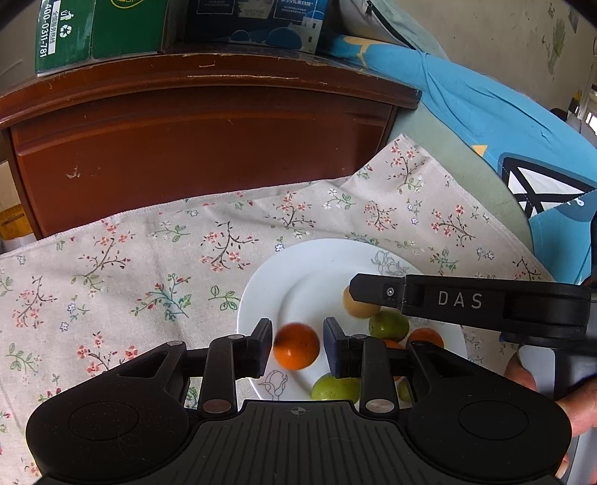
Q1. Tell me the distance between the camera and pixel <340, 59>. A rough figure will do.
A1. Approximately 38 cm.

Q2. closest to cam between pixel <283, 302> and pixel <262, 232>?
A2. Pretty sure it's pixel <283, 302>.

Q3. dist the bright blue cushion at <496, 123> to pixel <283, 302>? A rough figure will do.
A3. Around 29 cm.

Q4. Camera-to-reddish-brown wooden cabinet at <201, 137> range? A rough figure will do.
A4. I'd estimate 24 cm.

